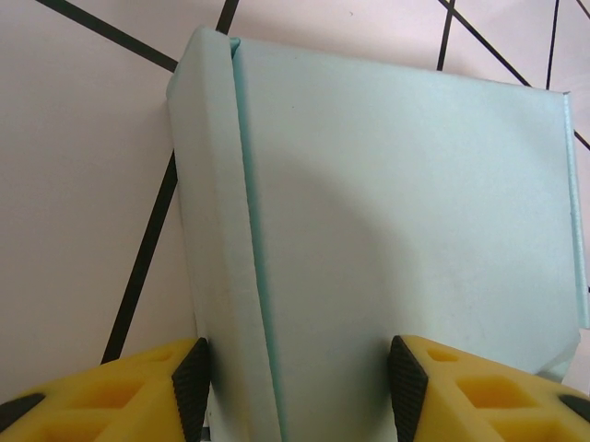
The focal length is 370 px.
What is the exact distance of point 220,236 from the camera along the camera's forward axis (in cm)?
7.3

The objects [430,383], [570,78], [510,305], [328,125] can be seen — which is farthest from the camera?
[570,78]

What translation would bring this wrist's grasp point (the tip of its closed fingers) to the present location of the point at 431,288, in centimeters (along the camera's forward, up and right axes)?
(0.9, 1.6, 3.8)

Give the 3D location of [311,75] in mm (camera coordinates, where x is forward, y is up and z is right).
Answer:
(89, 36, 4)

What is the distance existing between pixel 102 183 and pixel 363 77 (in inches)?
2.98

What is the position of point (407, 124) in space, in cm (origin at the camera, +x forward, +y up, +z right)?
(10.5, 2.8, 3.3)

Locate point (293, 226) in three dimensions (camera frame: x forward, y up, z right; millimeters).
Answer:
(81, -1, 0)

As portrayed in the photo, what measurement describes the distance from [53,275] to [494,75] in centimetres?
22.4

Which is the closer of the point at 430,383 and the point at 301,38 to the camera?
the point at 430,383

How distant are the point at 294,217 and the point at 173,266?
44 millimetres

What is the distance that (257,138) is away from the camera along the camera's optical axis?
0.08m

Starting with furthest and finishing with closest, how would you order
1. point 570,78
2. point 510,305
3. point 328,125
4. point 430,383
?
1. point 570,78
2. point 510,305
3. point 328,125
4. point 430,383

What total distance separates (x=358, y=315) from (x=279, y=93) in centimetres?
5.6

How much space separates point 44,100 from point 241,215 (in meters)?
0.06

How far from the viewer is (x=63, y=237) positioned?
9.1 centimetres

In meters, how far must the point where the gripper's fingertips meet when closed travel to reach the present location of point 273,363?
0.02

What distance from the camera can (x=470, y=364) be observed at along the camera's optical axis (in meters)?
0.07

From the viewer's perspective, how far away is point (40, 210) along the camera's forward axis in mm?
89

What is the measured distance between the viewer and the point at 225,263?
73 millimetres

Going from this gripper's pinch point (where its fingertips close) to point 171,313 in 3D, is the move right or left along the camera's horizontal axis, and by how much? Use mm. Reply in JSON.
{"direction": "left", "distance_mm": 37}

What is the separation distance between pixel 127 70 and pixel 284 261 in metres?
0.07

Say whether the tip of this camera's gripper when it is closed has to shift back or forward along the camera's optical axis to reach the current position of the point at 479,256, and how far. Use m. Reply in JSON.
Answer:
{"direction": "forward", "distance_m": 0.023}

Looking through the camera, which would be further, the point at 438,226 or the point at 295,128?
the point at 438,226

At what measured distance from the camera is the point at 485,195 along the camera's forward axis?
120 mm

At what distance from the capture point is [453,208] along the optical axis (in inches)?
4.36

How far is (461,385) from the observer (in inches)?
2.70
